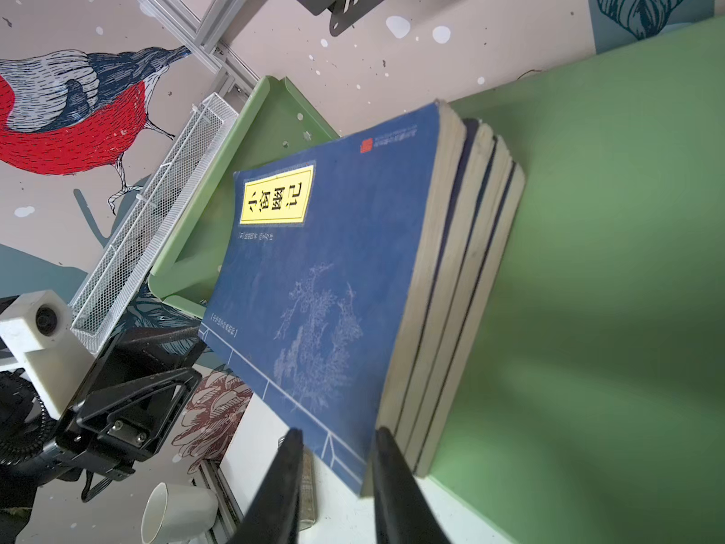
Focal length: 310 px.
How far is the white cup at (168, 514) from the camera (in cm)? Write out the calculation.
Real size ≈ 12.7 cm
Opposite edges: (143, 512), (214, 520)
Apparent size = sqrt((214 - 143)^2 + (520 - 512)^2) = 71 px
Distance from the camera = focal length * real size / apparent size = 310 * 12.7 / 71 = 55.5 cm
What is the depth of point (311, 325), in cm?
13.7
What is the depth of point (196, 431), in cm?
69.4
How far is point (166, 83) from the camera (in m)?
0.58
